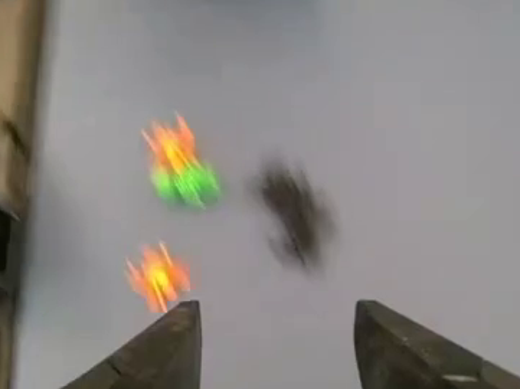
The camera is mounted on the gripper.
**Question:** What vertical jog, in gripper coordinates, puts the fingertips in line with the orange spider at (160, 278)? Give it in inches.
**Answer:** down by 1.8

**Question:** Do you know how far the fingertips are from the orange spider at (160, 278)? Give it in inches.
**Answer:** 5.6

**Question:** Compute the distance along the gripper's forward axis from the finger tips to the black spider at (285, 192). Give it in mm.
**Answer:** 146

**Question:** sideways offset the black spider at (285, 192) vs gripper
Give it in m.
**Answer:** right by 0.017

